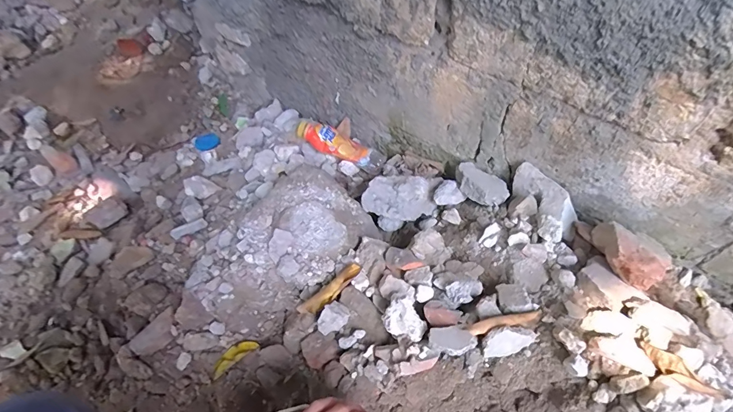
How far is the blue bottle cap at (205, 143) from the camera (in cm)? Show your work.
Endpoints: (193, 145), (220, 139)
Physical span: about 6.4 cm
Span in pixels = sqrt((220 - 193)^2 + (145 - 139)^2) = 28 px
Focal length: about 380 px
Distance = focal length * physical span / span in pixels = 380 * 6.4 / 28 = 86.9 cm
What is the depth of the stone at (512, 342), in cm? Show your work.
Endpoints: (482, 343), (535, 339)
Physical span: about 7.1 cm
Span in pixels = sqrt((535 - 482)^2 + (343 - 339)^2) = 53 px
Distance = focal length * physical span / span in pixels = 380 * 7.1 / 53 = 50.9 cm
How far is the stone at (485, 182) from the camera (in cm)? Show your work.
Endpoints: (456, 167), (508, 197)
Physical span: about 11.1 cm
Span in pixels = sqrt((508 - 456)^2 + (197 - 167)^2) = 60 px
Distance = focal length * physical span / span in pixels = 380 * 11.1 / 60 = 70.3 cm
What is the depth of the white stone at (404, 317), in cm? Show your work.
Endpoints: (409, 293), (409, 341)
Physical span: about 6.7 cm
Span in pixels = 341 - 293 = 48 px
Distance = focal length * physical span / span in pixels = 380 * 6.7 / 48 = 53.0 cm
